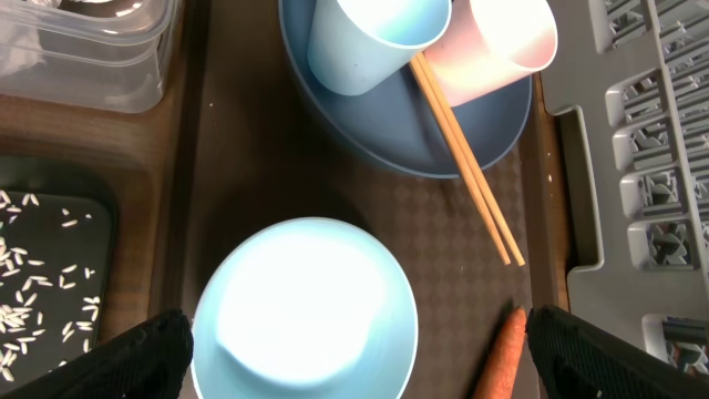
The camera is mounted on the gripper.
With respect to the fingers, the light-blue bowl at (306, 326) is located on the left.
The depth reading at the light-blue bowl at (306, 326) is 22.3 centimeters.
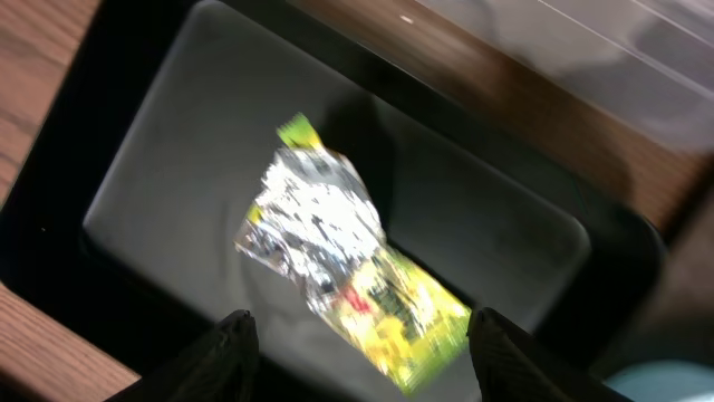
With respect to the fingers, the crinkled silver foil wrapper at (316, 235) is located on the left.
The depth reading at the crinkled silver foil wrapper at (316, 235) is 19.0 centimeters.
